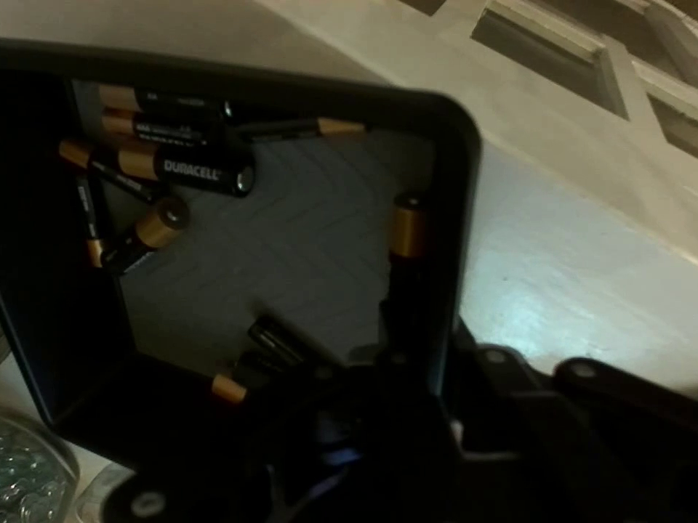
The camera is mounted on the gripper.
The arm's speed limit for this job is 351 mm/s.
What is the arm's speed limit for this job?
351 mm/s
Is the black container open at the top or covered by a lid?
It is open at the top, with no lid on it.
Which lies at the greater depth: the spot at 523,134 or the spot at 585,429? Format: JSON
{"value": "spot at 523,134"}
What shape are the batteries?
Long, round cylinders
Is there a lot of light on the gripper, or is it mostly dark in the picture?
The gripper is mostly dark in the picture.
How far back from the lens is the black square tray near 182,66 in millimeters? Format: JSON
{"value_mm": 125}
